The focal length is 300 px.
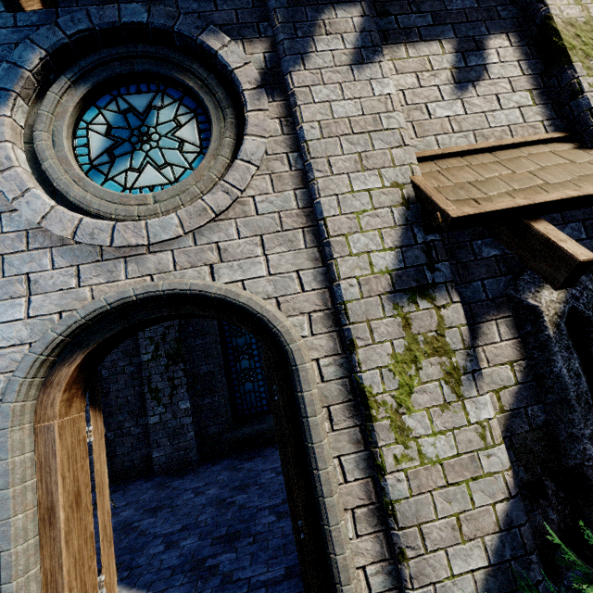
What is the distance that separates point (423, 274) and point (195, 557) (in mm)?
4204

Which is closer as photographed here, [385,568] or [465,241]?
[385,568]

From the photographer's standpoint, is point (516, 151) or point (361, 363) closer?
point (361, 363)

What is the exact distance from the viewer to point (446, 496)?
2172 millimetres

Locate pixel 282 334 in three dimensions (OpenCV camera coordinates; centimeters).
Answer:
(-11, 29, 229)

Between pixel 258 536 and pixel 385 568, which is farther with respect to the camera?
pixel 258 536

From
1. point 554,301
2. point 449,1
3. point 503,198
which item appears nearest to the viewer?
point 503,198

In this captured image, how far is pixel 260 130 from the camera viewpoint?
2719 millimetres

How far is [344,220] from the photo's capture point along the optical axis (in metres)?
2.53

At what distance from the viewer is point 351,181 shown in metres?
2.61

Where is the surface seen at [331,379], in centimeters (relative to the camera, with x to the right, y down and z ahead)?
(28, 67, 238)

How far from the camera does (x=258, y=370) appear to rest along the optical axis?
8180 mm

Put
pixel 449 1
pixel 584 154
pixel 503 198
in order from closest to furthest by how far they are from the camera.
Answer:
pixel 503 198 → pixel 584 154 → pixel 449 1

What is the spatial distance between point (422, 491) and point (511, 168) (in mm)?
2903

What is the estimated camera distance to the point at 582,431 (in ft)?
7.91

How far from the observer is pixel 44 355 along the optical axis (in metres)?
2.16

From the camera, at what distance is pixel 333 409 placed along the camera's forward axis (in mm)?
2336

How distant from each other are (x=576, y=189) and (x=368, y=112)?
71.8 inches

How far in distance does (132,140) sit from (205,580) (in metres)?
4.62

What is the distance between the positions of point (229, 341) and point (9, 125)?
6353mm

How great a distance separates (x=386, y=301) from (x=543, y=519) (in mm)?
2152

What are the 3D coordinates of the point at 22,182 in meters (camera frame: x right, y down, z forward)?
(-2.27, -0.94, 2.46)

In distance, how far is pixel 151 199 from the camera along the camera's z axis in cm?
270
